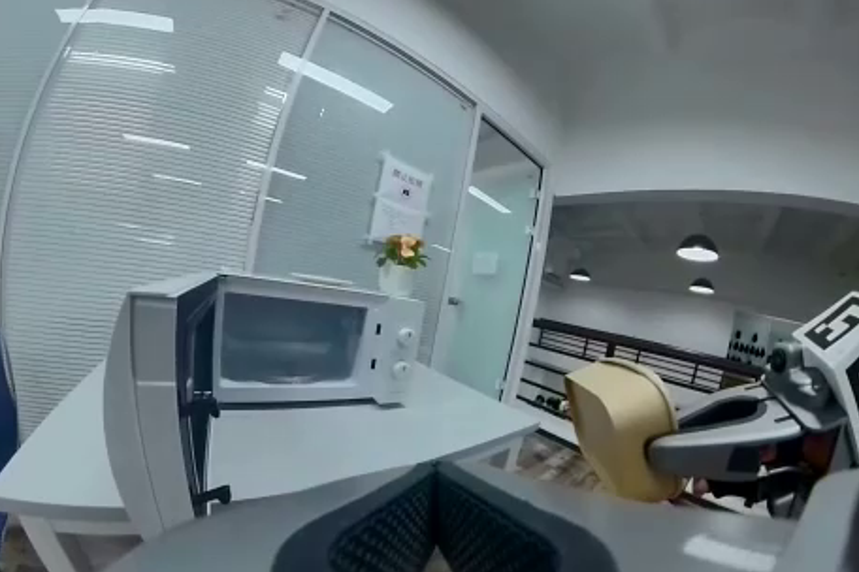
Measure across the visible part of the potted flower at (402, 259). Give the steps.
Physical size ≈ 13.4 cm
Opposite edges: (402, 236), (402, 296)
Size in pixels = 296 − 236 = 60 px
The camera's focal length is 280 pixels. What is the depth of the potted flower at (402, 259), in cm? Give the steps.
Distance from the camera = focal length × physical size / size in pixels = 280 × 13.4 / 60 = 62.5 cm
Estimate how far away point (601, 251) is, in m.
3.815
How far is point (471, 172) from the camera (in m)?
1.745
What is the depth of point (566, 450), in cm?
215.1
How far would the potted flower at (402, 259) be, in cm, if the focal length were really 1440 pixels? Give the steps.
Distance from the camera = focal length × physical size / size in pixels = 1440 × 13.4 / 60 = 321.6 cm
